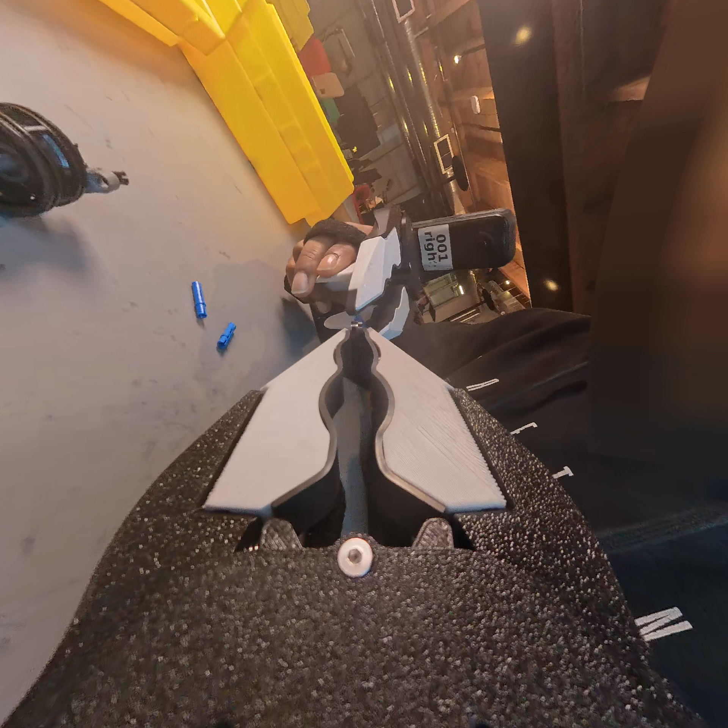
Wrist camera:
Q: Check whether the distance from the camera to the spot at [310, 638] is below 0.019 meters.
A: No.
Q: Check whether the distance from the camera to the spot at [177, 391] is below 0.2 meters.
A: Yes.
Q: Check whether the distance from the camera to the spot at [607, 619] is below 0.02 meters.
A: No.
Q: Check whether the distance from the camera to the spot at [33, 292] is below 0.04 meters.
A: No.
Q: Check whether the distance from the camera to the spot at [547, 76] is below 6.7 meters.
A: Yes.
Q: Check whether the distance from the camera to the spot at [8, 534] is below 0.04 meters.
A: No.
